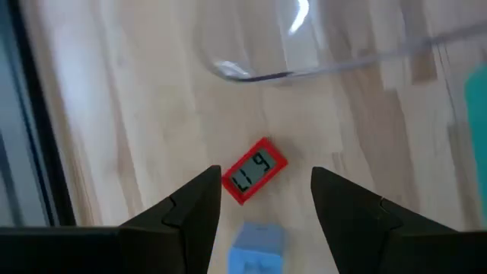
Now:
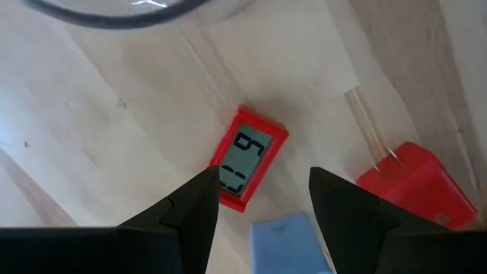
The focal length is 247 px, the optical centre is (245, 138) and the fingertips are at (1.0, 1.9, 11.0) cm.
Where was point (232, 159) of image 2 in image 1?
[247, 167]
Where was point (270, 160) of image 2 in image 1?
[270, 177]
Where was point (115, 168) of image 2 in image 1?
[175, 150]
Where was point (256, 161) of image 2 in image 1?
[261, 174]
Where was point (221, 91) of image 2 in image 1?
[256, 126]
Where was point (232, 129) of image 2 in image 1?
[254, 149]
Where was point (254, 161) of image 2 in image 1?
[260, 174]
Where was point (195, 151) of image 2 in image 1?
[226, 156]
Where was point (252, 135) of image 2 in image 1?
[265, 157]
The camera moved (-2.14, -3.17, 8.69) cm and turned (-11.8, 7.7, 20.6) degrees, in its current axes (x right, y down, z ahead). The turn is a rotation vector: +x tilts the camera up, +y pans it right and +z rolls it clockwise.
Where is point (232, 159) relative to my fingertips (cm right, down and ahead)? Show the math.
In image 1: (247, 167)
Lens distortion: small
With the camera's turn undone = (247, 167) rotated by (11.8, -7.7, -20.6) degrees = (215, 120)
Shift in y = 120 - 159 = -39 px
Pixels from centre = 120 - 138 = -18 px
Depth = (focal length * move down - pixels from centre * move ahead) / shift = (247 * (-3.17) - (-18) * 8.69) / (-39) = (-782.99 - (-156.42)) / (-39) = -626.57 / (-39) = 16.1 cm
Right of the camera = (x - centre x) * depth / focal length = (232 - 245) * 16.1 / 247 = -0.8 cm
Down from the camera = (y - centre y) * depth / focal length = (159 - 138) * 16.1 / 247 = 1.4 cm
Offset = (right, down, depth) - fingertips = (-0.8, 1.4, 16.1) - (1.0, 1.9, 11.0) = (-1.8, -0.5, 5.1) cm
Between the fingers? no
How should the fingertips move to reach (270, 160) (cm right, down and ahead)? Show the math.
In image 1: (270, 177)
Lens distortion: small
With the camera's turn undone = (270, 177) rotated by (11.8, -7.7, -20.6) degrees = (240, 122)
Shift in y = 122 - 160 = -38 px
Pixels from centre = 122 - 138 = -16 px
Depth = (focal length * move down - pixels from centre * move ahead) / shift = (247 * (-3.17) - (-16) * 8.69) / (-38) = (-782.99 - (-139.04)) / (-38) = -643.95 / (-38) = 16.9 cm
Right of the camera = (x - centre x) * depth / focal length = (270 - 245) * 16.9 / 247 = 1.7 cm
Down from the camera = (y - centre y) * depth / focal length = (160 - 138) * 16.9 / 247 = 1.5 cm
Offset = (right, down, depth) - fingertips = (1.7, 1.5, 16.9) - (1.0, 1.9, 11.0) = (0.7, -0.4, 5.9) cm
Between the fingers? no
